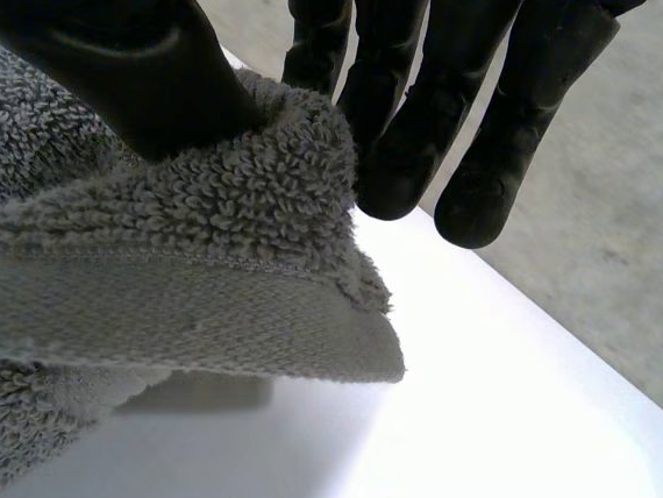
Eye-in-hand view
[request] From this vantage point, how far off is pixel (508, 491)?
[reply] As far as I can tell, pixel (508, 491) is 34.4 centimetres from the camera.
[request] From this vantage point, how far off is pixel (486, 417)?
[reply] As far as I can tell, pixel (486, 417) is 39.1 centimetres from the camera.
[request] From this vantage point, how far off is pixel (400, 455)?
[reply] As far as I can tell, pixel (400, 455) is 32.6 centimetres from the camera.
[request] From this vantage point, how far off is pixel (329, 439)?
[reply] As far as I can tell, pixel (329, 439) is 31.2 centimetres from the camera.
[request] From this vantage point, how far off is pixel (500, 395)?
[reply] As far as I can tell, pixel (500, 395) is 42.2 centimetres from the camera.
